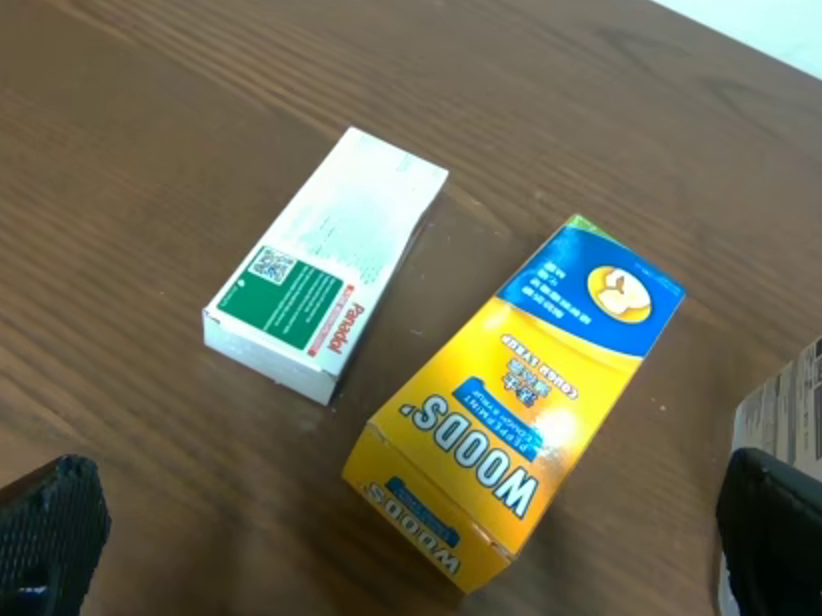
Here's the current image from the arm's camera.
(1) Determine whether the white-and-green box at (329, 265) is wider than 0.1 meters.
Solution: no
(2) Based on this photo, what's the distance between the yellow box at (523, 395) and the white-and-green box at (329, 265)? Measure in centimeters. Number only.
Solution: 8.6
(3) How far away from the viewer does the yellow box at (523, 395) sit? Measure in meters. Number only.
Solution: 0.212
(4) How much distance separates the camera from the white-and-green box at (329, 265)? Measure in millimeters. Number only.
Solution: 246
